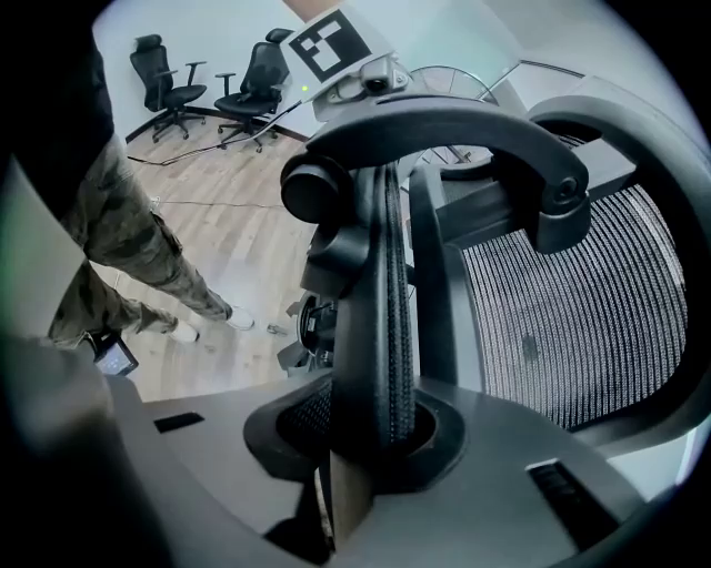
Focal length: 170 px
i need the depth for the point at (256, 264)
96.8 cm
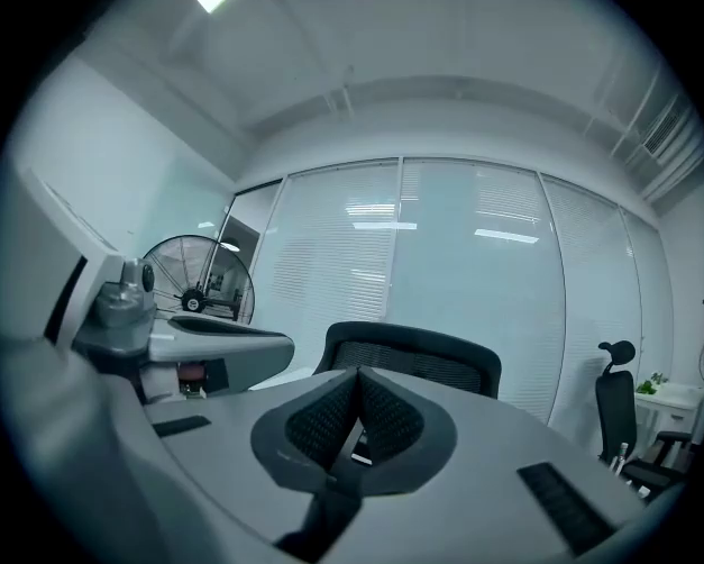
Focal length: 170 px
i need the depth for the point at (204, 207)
146.0 cm
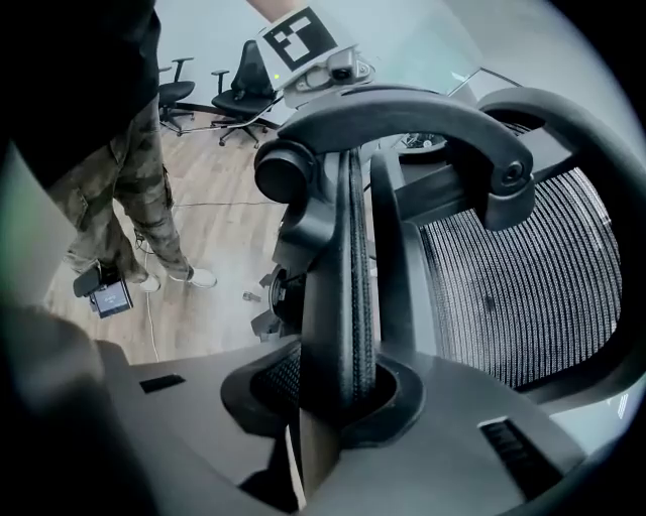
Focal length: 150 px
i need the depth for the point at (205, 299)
76.1 cm
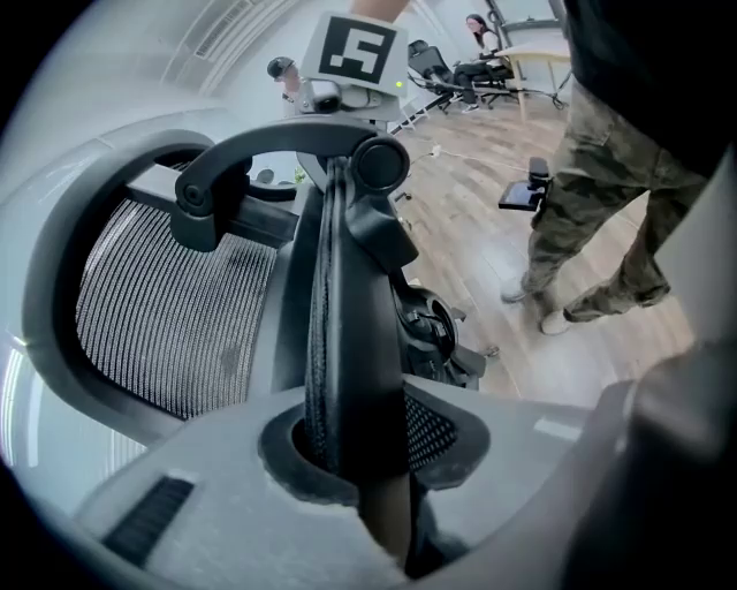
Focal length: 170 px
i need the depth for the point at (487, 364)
74.7 cm
